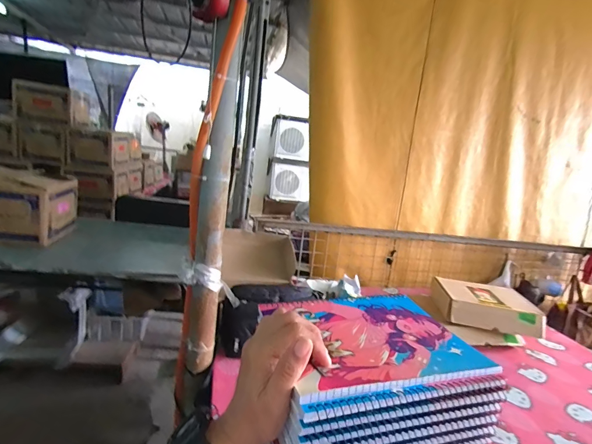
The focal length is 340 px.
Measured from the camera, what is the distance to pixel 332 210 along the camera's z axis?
4.705ft

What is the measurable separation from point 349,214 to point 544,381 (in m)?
0.83

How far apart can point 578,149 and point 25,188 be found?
2.70 meters

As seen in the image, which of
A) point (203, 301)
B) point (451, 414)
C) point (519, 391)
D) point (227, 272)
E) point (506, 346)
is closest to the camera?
point (451, 414)

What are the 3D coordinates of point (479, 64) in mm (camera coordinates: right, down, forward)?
(815, -701, 1495)

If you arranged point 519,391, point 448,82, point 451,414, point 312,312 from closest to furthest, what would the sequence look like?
1. point 451,414
2. point 312,312
3. point 519,391
4. point 448,82

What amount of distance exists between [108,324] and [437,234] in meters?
1.82

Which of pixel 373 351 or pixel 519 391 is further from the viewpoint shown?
pixel 519 391

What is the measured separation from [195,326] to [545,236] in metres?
1.75

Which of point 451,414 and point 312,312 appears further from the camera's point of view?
point 312,312

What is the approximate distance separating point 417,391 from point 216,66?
0.60 metres

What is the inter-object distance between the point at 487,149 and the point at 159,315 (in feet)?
7.27

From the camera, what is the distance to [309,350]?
263mm

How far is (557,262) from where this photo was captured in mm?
1632

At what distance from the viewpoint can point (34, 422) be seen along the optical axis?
1562mm

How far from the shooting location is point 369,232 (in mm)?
1459

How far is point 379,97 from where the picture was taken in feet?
4.65

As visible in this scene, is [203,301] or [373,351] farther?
[203,301]

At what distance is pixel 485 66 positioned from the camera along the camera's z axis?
1.50 metres

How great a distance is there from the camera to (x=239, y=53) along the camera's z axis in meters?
0.65

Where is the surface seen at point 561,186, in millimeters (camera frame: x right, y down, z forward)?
(1319, -175, 1666)

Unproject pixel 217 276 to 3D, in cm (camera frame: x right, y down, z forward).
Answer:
(-17.4, 12.1, 74.7)

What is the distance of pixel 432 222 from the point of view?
5.039 ft
